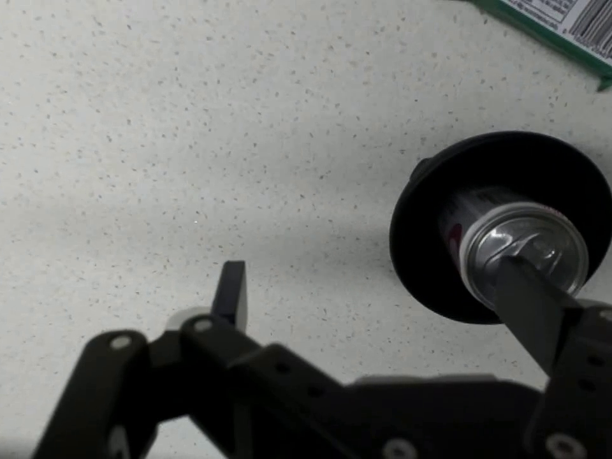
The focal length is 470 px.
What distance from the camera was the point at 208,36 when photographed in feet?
0.945

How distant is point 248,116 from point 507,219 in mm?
173

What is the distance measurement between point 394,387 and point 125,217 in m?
0.302

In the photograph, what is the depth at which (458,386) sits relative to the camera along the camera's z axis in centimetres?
9.4

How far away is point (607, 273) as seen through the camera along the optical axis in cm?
35.0

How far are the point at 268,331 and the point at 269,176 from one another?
0.138m

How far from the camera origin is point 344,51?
11.38 inches

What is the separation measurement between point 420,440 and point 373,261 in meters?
0.288

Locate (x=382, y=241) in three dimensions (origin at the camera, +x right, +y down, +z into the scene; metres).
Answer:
(0.056, 0.009, 0.348)

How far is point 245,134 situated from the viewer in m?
0.316

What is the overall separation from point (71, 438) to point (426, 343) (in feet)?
1.132

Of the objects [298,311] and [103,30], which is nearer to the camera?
[103,30]

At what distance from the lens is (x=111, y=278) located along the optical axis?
375 millimetres

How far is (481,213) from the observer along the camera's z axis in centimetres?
23.6

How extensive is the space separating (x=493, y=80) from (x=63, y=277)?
0.353 metres

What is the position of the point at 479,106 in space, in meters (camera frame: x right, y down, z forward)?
(0.110, -0.079, 0.301)

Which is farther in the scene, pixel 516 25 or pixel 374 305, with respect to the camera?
pixel 374 305

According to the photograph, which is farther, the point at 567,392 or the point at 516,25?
the point at 516,25

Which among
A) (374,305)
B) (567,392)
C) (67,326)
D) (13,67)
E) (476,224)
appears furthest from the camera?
(67,326)

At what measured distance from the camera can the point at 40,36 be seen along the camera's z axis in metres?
0.292

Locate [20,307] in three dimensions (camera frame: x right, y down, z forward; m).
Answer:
(-0.247, 0.068, 0.393)

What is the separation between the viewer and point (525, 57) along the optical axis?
0.940ft

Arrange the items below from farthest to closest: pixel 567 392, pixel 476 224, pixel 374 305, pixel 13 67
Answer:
pixel 374 305, pixel 13 67, pixel 476 224, pixel 567 392
